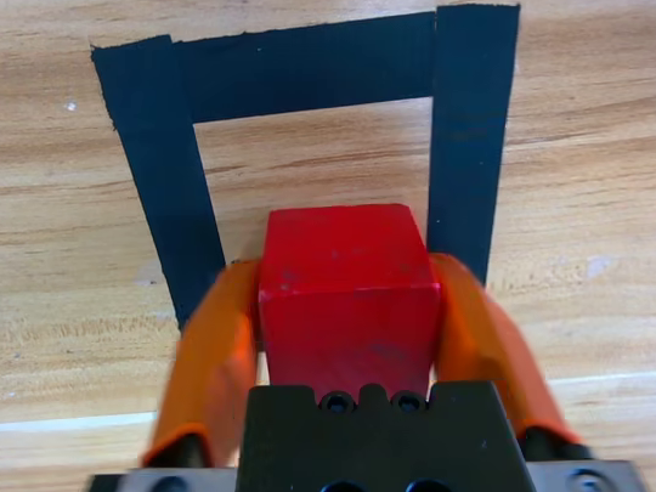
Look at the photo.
From the viewpoint of this photo, the surface at <333, 153> is 12.9cm away.
The estimated depth of the surface at <650, 463> from the camera is 21.2cm.
The surface at <317, 373> appears at a camera distance of 11.5cm.
The straight-line distance between the surface at <164, 380> and the surface at <652, 113> is 17.3cm.
The depth of the surface at <365, 202> is 13.7cm.
As for the surface at <164, 380> and the surface at <652, 113>, the farther away is the surface at <164, 380>.
The distance between the lens and the surface at <401, 422> is 7.3cm.
